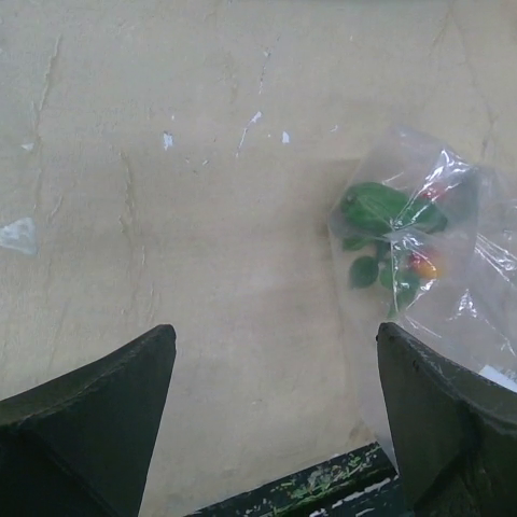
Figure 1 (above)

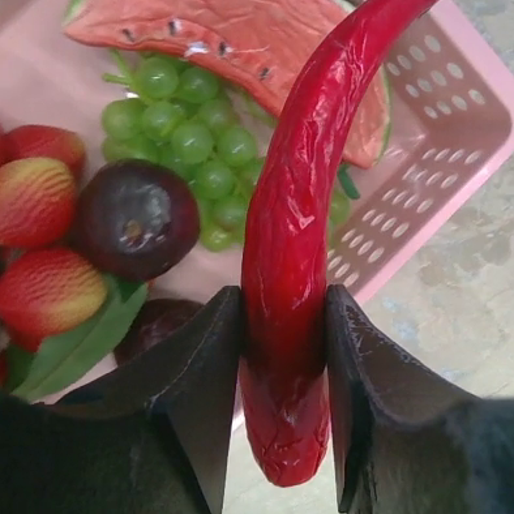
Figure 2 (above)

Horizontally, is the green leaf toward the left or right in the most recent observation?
Left
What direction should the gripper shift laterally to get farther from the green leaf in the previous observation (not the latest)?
Left
